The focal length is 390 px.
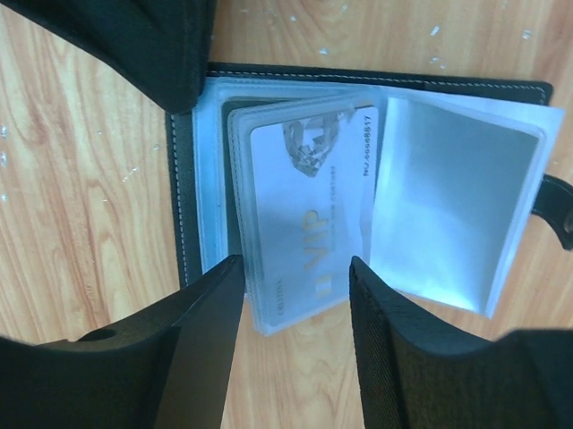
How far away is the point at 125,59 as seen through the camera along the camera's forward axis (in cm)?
11.6

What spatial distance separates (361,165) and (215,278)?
72 millimetres

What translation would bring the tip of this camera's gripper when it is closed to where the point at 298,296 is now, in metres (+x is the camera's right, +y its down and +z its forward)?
(0.002, 0.015, 0.008)

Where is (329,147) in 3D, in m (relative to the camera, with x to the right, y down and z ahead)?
(0.016, -0.025, 0.140)

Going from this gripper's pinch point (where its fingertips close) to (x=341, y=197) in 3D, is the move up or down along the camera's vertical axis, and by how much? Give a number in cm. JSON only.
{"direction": "up", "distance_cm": 2.5}

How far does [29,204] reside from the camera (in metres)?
0.161

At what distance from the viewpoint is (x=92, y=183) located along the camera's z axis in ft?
0.527

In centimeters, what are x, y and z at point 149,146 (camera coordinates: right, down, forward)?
(-5.4, -2.7, 15.6)

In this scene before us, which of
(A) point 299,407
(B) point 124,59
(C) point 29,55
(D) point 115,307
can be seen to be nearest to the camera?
(B) point 124,59

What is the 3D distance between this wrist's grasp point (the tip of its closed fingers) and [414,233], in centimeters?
5.5

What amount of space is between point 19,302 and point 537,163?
22.6cm

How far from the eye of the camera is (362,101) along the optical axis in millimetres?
143

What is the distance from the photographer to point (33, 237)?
0.551 feet

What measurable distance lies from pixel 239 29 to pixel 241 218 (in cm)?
6.9

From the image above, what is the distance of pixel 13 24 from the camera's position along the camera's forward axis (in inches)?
5.25

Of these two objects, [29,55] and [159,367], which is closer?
[159,367]

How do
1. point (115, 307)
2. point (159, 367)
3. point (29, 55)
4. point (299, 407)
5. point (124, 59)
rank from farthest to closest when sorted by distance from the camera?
point (299, 407) > point (115, 307) > point (29, 55) > point (124, 59) > point (159, 367)

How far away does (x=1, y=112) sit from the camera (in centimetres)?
14.5

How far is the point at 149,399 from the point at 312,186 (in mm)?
94

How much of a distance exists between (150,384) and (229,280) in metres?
0.057

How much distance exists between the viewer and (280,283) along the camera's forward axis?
0.497 ft

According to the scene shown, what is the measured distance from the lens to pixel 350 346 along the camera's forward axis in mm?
218

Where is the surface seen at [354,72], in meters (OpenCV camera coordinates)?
(0.027, -0.056, 0.151)

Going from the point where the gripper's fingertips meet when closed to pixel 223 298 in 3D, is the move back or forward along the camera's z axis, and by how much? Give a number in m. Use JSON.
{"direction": "back", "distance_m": 0.038}

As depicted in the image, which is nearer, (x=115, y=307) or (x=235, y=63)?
(x=235, y=63)

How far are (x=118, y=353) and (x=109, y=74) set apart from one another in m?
0.121

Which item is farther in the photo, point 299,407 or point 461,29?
point 299,407
